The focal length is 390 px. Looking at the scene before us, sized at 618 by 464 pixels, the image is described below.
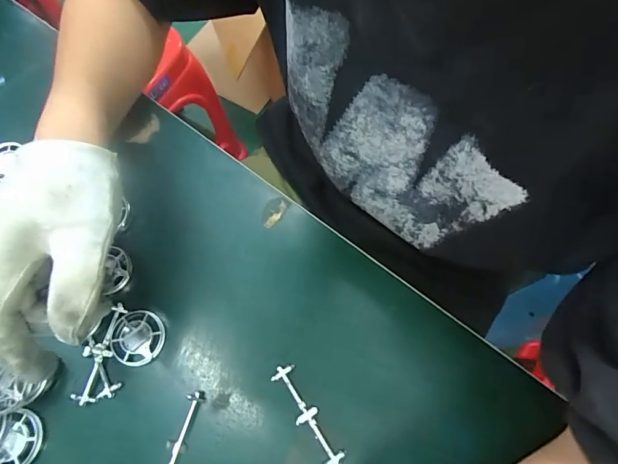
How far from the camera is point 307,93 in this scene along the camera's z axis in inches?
12.55

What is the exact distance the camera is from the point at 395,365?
12.43 inches

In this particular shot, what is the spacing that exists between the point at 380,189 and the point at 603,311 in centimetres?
19.0

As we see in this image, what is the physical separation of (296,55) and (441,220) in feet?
0.579

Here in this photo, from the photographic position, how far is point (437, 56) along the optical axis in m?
0.245

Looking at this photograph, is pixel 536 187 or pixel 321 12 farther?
pixel 321 12

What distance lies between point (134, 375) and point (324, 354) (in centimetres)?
15.5

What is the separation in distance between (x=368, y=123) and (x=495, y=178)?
0.118 metres

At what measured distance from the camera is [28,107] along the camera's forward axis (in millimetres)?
398

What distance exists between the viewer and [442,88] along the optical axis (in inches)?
10.31

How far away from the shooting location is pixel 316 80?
12.03 inches

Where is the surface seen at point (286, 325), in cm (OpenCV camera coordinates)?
(-2.1, 8.2, 34.1)

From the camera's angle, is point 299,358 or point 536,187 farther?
point 299,358

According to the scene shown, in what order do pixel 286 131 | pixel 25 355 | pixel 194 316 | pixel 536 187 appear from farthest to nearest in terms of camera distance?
pixel 286 131, pixel 194 316, pixel 536 187, pixel 25 355

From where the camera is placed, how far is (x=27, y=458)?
0.787ft

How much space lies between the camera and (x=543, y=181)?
22.3 centimetres

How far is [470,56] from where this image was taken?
22.3cm

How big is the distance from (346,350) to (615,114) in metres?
0.237

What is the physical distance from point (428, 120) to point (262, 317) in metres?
0.208

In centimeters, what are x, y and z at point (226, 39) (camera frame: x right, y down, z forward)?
(-22.0, -51.0, 101.0)

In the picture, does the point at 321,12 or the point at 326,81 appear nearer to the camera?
the point at 321,12

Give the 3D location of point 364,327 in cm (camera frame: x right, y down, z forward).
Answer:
(4.6, 8.1, 33.5)

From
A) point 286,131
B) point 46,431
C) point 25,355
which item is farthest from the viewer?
point 286,131
